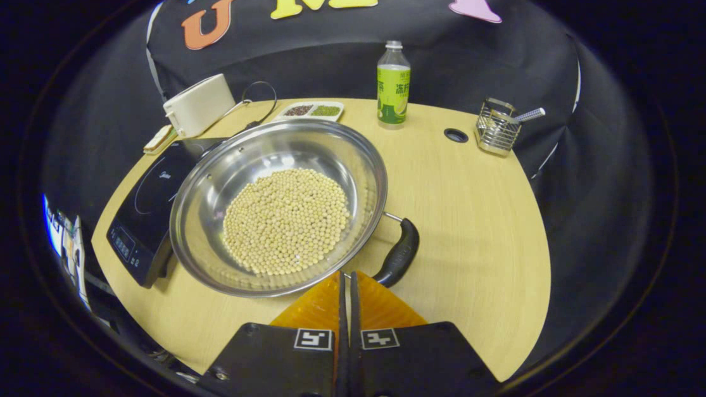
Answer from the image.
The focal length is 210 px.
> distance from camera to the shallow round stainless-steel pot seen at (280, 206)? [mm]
262mm
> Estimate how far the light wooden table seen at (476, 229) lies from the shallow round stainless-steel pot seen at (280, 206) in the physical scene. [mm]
270mm
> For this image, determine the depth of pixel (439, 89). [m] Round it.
0.52m
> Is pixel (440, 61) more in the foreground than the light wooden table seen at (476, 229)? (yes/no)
No
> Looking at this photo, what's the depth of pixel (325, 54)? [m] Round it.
0.49m
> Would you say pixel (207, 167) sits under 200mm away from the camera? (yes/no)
No
